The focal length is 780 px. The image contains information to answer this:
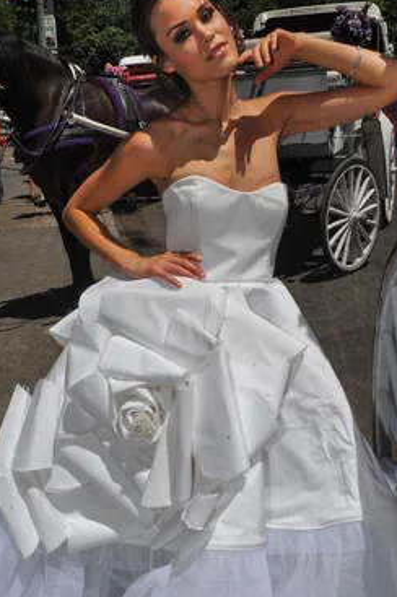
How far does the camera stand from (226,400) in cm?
172

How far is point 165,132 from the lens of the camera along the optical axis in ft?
6.85

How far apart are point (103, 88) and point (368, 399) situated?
3646 millimetres

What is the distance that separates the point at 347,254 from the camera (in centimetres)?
692

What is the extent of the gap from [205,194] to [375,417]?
1.00 metres

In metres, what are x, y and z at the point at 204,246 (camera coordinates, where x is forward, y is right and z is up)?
(2.02, 0.01, 0.13)

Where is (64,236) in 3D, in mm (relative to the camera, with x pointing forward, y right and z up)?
(6301, -1068, 487)

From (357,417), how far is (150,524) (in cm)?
237

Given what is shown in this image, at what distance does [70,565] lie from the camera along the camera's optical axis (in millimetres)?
1938

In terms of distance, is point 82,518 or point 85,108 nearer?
point 82,518

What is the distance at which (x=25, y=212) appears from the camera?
38.0ft

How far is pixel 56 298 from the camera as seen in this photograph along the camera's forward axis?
6866 millimetres

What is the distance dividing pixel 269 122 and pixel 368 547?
1.13m

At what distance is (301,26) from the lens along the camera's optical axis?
12.5m

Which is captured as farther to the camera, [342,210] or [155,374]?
[342,210]

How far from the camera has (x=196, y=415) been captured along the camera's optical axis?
5.74 ft

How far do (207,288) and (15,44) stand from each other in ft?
15.9

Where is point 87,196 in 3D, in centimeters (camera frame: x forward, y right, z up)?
(224, -31, 29)

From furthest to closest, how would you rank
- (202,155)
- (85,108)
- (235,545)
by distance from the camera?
(85,108) → (202,155) → (235,545)

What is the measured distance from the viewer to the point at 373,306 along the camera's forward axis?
595cm

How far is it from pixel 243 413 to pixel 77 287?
4.76 meters

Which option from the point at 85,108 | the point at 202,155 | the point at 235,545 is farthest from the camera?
the point at 85,108

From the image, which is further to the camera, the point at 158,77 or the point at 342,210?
the point at 342,210
